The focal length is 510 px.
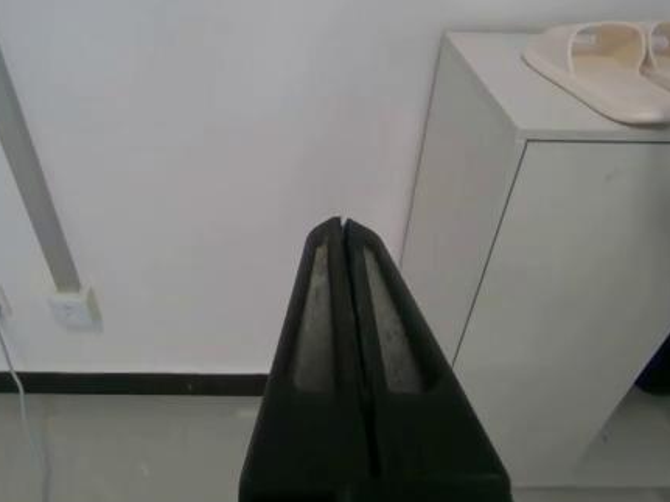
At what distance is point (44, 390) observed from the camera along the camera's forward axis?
913 millimetres

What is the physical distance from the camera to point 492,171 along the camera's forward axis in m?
0.46

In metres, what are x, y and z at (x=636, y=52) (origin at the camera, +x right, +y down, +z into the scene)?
(0.275, -0.182, 0.479)

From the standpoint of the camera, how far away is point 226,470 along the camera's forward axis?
88.1cm

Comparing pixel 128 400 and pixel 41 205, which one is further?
pixel 128 400

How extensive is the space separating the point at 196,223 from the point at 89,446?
0.48m

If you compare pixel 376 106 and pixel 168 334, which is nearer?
pixel 376 106

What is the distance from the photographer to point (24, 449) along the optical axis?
0.86 m

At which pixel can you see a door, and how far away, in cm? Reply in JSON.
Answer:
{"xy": [583, 297], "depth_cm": 53.1}

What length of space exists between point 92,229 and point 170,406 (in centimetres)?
39.6

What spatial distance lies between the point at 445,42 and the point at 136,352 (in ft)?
2.32

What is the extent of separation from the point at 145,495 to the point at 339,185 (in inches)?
24.58

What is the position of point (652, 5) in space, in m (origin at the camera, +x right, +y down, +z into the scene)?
(0.380, -0.296, 0.632)

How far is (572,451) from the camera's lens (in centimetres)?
76.8

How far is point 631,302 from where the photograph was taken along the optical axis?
0.54 meters

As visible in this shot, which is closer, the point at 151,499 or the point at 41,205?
the point at 41,205

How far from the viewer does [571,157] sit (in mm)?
419

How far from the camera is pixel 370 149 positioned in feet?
2.27
